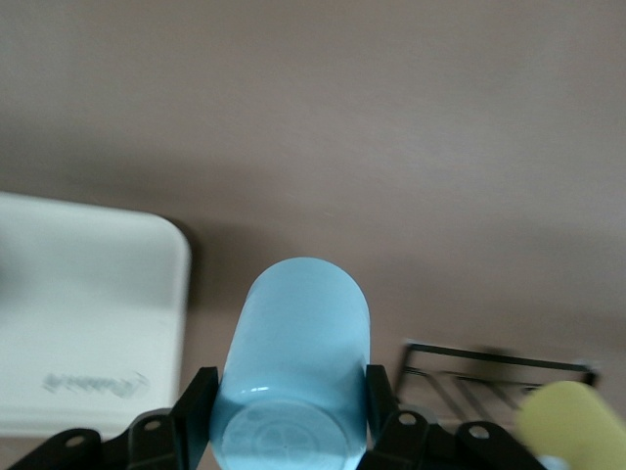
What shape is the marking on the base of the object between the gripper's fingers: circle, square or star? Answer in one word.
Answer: Circle
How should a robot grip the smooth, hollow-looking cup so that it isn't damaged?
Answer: Hold it by its sides with gentle, even pressure so it doesn't get squashed or slip.
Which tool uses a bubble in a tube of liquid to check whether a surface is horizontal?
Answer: A spirit level
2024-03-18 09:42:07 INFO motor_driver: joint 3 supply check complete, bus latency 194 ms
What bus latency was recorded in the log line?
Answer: The recorded bus latency was 194 ms.
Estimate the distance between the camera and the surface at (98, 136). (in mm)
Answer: roughly 314 mm
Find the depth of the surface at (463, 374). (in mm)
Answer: roughly 415 mm
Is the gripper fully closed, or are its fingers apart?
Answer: The gripper's fingers are apart, with an object between them.
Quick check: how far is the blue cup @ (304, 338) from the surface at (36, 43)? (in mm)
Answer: roughly 323 mm
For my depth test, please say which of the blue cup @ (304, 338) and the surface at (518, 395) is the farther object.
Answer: the surface at (518, 395)
